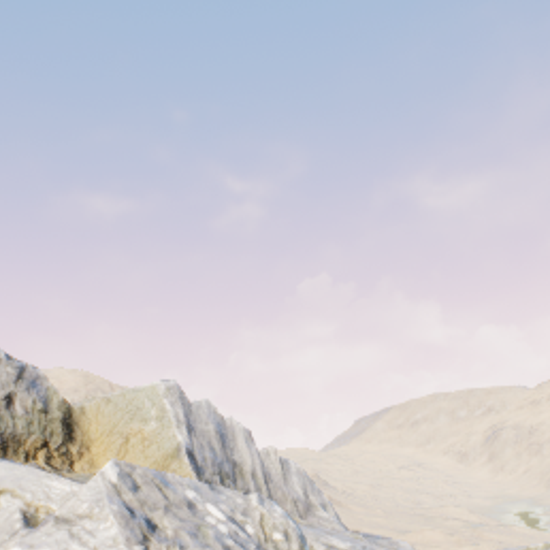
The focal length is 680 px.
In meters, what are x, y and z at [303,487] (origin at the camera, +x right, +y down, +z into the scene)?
(1.22, 9.12, 27.58)

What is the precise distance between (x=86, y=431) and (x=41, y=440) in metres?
1.80

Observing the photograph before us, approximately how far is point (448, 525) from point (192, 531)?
59.9m

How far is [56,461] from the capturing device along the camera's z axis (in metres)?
18.3

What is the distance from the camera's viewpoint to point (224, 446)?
21.0 m

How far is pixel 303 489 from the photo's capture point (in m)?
27.4

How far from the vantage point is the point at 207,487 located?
13.2 meters

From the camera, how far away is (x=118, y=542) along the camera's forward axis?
8.25 meters

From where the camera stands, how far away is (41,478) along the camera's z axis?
13.5 m

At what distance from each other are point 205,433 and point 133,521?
11339 mm

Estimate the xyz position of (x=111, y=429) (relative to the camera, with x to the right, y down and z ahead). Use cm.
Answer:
(-470, 464, 1950)

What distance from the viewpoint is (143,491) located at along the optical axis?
10169 mm

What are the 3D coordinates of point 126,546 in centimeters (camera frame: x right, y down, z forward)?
(-188, 349, 826)

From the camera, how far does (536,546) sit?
49.7 ft

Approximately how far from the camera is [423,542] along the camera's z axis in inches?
2003

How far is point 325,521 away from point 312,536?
9844 mm
